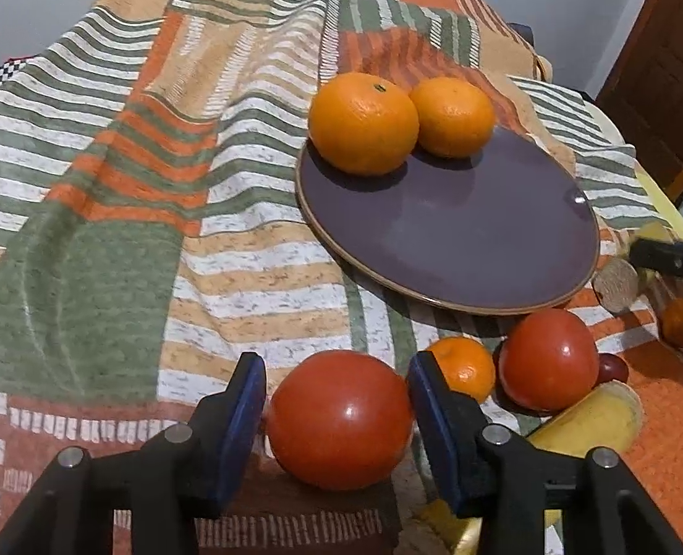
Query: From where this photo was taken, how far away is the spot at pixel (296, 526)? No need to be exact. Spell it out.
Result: eleven centimetres
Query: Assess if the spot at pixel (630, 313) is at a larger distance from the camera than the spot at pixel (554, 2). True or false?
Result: false
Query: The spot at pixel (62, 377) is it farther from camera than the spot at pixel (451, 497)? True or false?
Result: true
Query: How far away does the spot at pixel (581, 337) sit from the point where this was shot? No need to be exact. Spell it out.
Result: fourteen centimetres
